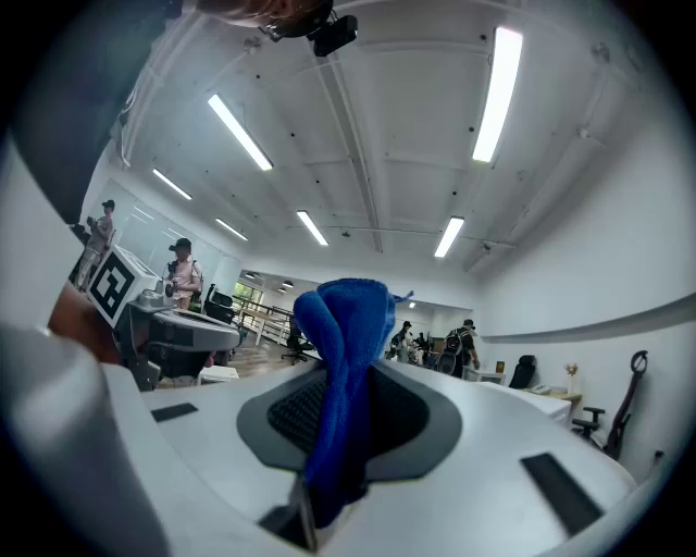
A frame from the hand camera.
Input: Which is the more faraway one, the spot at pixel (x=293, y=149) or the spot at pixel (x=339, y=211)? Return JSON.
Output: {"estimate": "spot at pixel (x=339, y=211)"}
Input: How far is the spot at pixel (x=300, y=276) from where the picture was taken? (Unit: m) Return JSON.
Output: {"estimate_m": 4.9}
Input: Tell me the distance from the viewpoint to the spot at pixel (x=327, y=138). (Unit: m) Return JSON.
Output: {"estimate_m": 1.9}
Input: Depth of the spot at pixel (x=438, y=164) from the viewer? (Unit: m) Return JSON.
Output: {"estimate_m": 1.8}
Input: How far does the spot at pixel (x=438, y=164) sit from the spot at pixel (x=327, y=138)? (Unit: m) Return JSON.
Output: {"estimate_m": 1.6}
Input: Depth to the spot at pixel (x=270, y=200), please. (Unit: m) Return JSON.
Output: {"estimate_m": 3.6}
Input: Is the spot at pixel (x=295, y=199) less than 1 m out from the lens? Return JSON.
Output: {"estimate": false}
